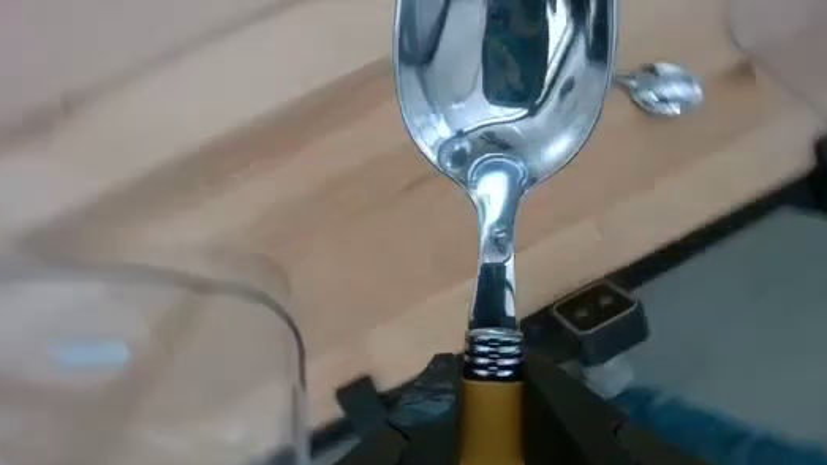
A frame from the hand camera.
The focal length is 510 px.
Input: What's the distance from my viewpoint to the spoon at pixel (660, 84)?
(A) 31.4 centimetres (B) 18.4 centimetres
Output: (A) 31.4 centimetres
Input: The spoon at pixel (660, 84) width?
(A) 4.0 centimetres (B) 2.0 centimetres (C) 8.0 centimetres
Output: (A) 4.0 centimetres
